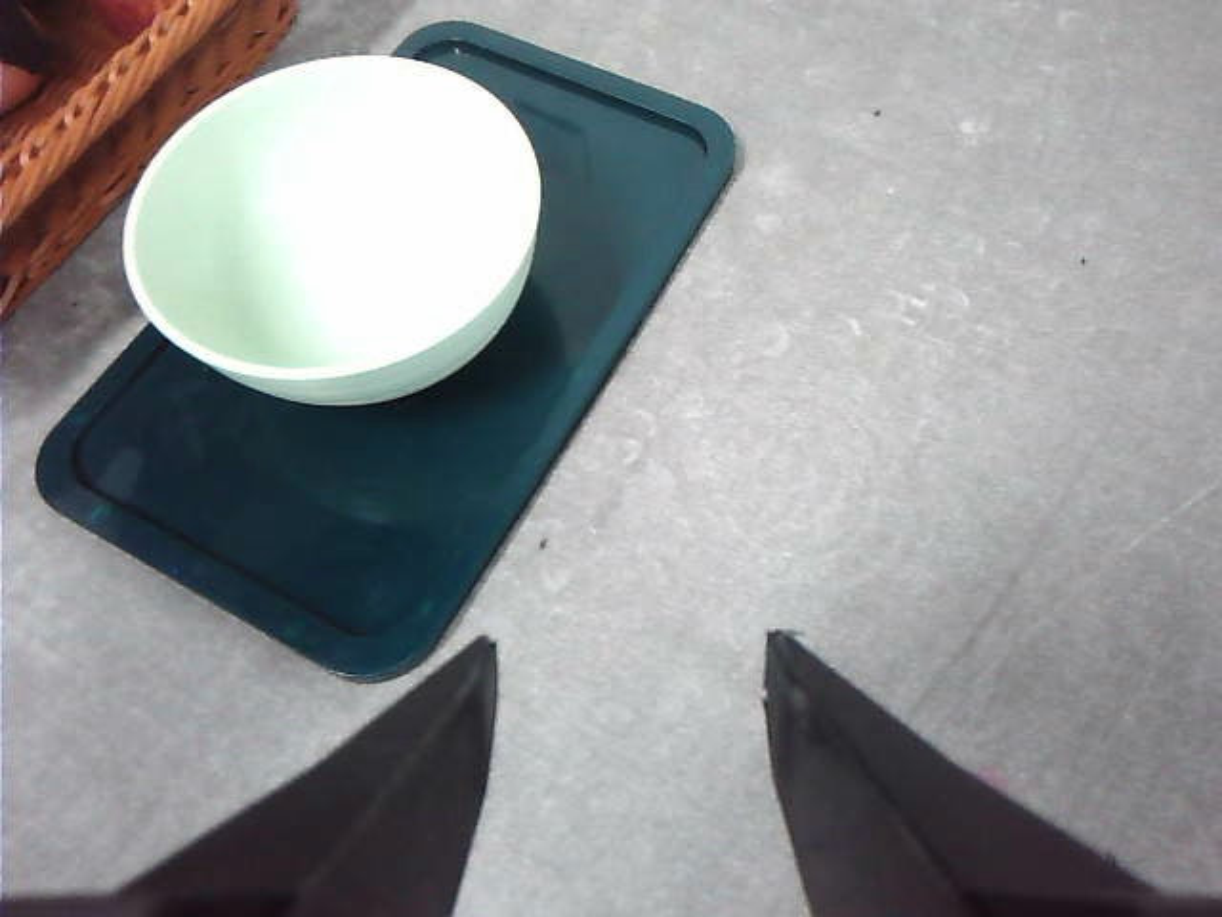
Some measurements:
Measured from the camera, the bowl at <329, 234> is 33.2 cm away.
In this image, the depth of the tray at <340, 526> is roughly 29.7 cm.
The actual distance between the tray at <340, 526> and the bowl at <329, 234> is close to 11.6 cm.
